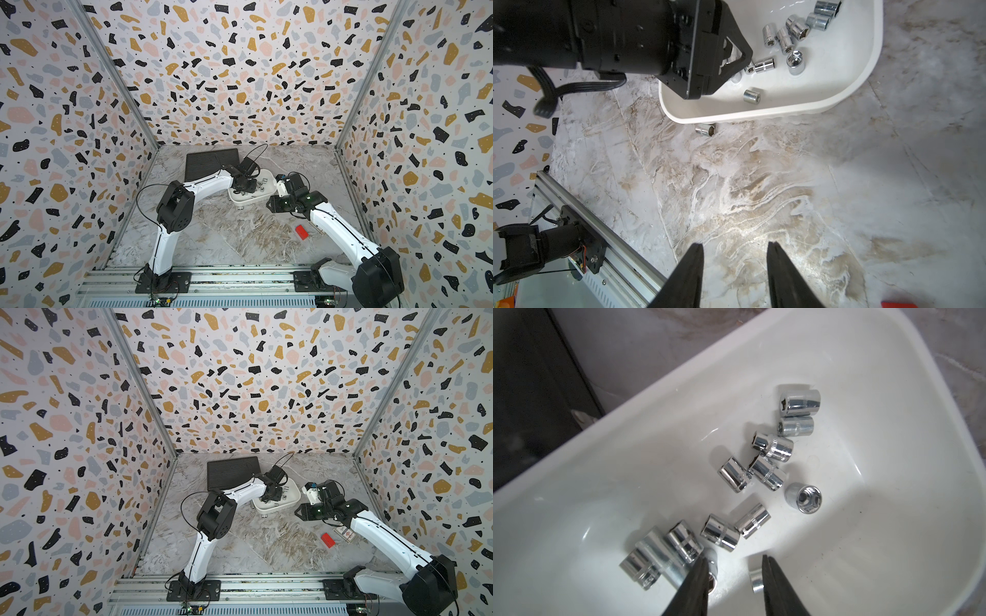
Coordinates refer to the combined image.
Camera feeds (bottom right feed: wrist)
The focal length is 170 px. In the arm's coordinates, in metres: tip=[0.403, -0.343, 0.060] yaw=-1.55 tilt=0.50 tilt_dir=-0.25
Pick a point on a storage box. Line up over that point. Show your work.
Storage box: pixel (839, 374)
Where the gripper would land: (731, 544)
Gap right in the picture ≈ 0.068 m
Gap up in the picture ≈ 0.106 m
Picture right, in the arm's axes = (cos(yaw), sin(yaw)) = (cos(-1.55), sin(-1.55)) = (0.021, -1.000)
Picture up, in the arm's axes = (-sin(yaw), cos(yaw)) = (1.000, 0.021)
Move = gap right × picture right + gap up × picture up = 0.068 × (0.021, -1.000) + 0.106 × (1.000, 0.021) = (0.107, -0.066) m
New position = tip + move = (0.403, -0.343) + (0.107, -0.066) = (0.510, -0.409) m
Length of the move = √(0.107² + (-0.066)²) = 0.126 m
Already lined up (within 0.02 m)? 0.126 ≥ 0.02, so no
